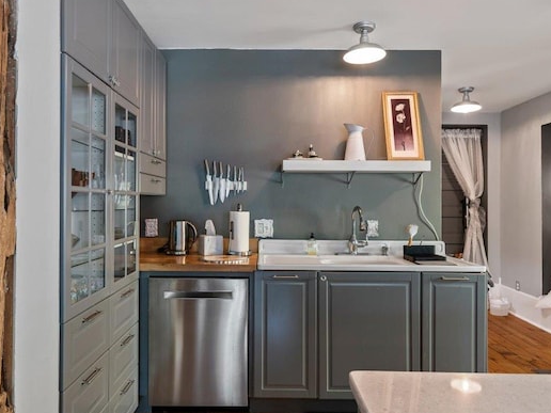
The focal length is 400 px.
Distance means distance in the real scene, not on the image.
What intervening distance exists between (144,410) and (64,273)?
134cm

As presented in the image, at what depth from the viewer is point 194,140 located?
2.96 m

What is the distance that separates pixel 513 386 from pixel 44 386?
4.61 feet

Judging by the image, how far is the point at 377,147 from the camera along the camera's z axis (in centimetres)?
296

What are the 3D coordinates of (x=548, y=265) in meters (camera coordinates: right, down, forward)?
(2.77, 0.60, 4.15)

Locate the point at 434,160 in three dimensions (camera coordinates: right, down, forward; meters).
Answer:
(1.15, -0.33, 2.95)

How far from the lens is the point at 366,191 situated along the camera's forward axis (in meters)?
2.97

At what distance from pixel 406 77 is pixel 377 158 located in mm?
624

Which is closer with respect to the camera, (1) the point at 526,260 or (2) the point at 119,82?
(2) the point at 119,82

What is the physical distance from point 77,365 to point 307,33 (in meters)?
2.29

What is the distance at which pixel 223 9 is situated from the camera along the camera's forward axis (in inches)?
91.6

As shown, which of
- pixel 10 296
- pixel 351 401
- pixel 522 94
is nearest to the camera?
pixel 10 296

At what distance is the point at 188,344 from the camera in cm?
235

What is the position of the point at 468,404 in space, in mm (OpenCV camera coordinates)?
(358, 369, 752)

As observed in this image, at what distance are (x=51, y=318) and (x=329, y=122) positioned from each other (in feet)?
7.26

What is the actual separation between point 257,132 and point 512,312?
12.2 ft

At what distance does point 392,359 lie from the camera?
93.2 inches

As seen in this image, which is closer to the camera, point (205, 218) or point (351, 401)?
point (351, 401)

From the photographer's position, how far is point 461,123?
479 cm

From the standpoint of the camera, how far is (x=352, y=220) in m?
2.95

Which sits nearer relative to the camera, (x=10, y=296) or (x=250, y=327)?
(x=10, y=296)

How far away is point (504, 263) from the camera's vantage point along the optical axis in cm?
478

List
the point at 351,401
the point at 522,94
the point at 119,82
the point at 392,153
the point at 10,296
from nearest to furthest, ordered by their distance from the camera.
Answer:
the point at 10,296 → the point at 119,82 → the point at 351,401 → the point at 392,153 → the point at 522,94
